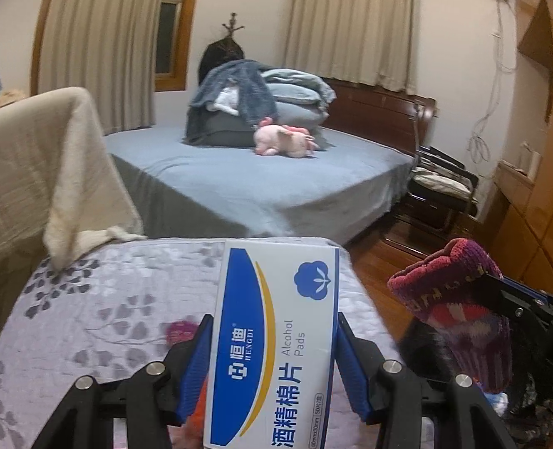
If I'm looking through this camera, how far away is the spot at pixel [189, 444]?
Roughly 5.8 inches.
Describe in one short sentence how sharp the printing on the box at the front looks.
The large printing on the box is sharp enough to read clearly.
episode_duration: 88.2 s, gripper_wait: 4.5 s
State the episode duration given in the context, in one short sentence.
The episode duration is 88.2 s.
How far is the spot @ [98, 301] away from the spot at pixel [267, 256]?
Roughly 12.4 inches.
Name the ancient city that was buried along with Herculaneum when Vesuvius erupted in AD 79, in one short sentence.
The city was Pompeii.
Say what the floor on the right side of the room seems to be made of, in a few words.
Brown wood
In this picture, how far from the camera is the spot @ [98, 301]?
Roughly 11.3 inches.
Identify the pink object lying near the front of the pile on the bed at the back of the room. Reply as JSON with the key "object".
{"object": "plush toy"}
